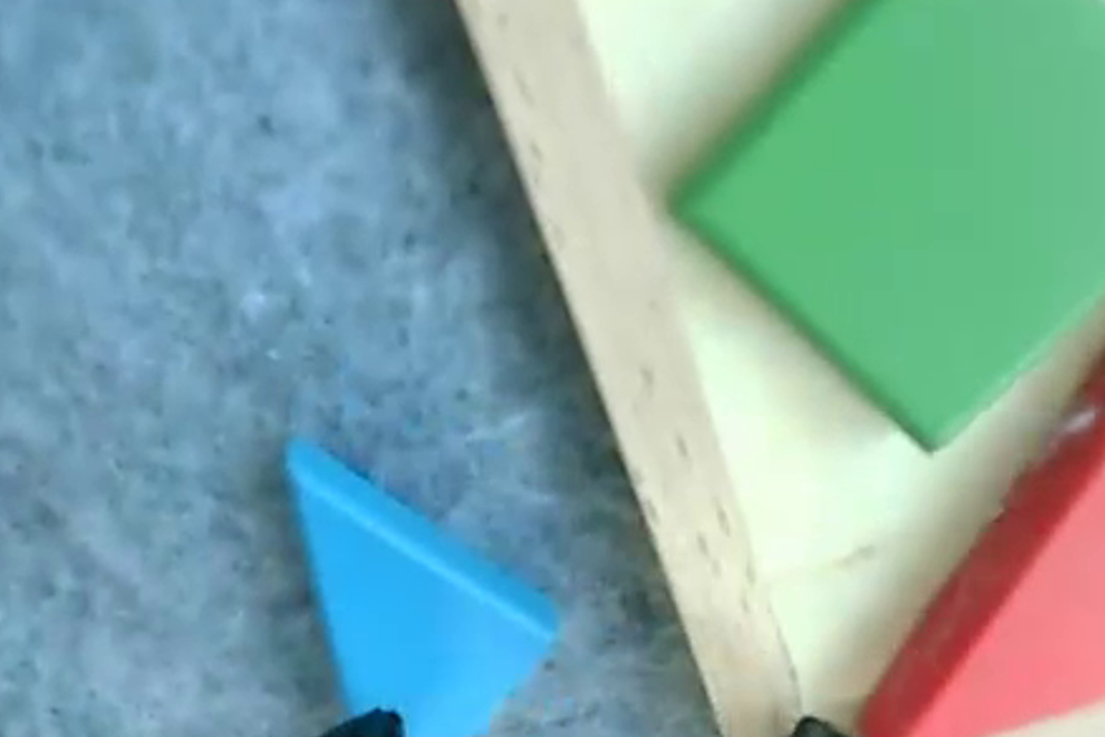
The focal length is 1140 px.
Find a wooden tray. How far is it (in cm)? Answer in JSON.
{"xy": [806, 526], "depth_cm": 11.9}
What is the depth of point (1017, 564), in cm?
11.4
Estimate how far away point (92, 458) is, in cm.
12.0
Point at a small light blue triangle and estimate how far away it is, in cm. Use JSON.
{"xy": [435, 634], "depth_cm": 11.7}
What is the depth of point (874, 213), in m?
0.098
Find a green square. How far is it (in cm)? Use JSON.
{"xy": [980, 152], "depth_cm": 9.6}
